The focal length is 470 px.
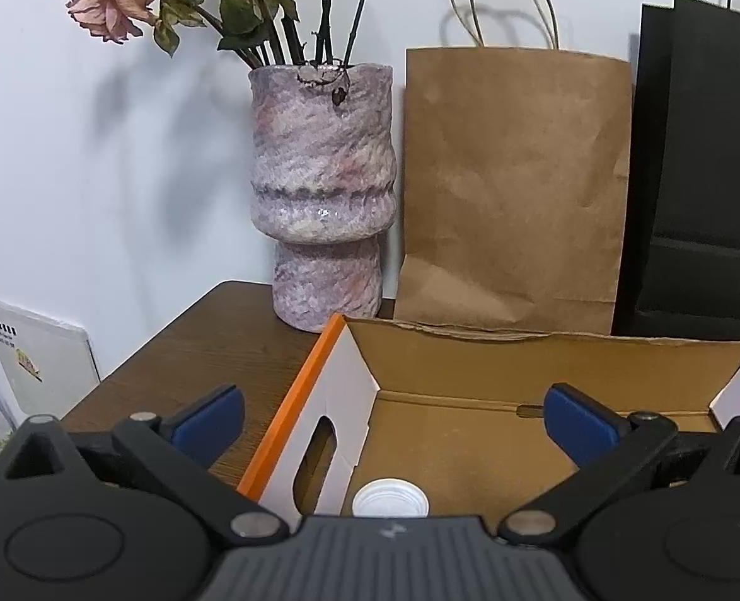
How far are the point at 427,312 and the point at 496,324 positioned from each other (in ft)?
0.220

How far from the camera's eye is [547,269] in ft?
1.290

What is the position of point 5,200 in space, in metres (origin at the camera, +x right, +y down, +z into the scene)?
(-0.688, -0.173, 0.673)

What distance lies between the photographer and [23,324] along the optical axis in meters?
0.786

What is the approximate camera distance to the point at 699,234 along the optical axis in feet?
1.019

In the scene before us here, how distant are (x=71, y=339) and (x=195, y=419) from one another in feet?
2.684

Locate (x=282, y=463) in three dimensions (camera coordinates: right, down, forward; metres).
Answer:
(-0.042, 0.078, 0.213)

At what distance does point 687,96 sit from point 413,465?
338 millimetres

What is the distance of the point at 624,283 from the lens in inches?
15.02

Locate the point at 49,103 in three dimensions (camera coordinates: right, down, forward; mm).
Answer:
(-504, -293, 558)

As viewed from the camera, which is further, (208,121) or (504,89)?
(208,121)

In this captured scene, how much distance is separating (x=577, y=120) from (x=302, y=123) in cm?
22.8

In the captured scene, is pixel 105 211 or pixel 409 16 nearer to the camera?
pixel 409 16

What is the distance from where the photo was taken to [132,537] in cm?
5.4

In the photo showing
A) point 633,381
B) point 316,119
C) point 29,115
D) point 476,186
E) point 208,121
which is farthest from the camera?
point 29,115

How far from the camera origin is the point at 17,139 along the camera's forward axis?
0.606m

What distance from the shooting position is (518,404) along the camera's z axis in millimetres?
337

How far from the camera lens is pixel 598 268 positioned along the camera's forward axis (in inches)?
15.00

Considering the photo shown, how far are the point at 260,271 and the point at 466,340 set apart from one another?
330mm

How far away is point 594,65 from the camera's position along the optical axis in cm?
32.8

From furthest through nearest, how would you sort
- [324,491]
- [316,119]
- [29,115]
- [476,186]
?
[29,115], [476,186], [316,119], [324,491]

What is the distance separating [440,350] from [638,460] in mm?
254

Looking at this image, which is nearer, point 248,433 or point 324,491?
point 324,491
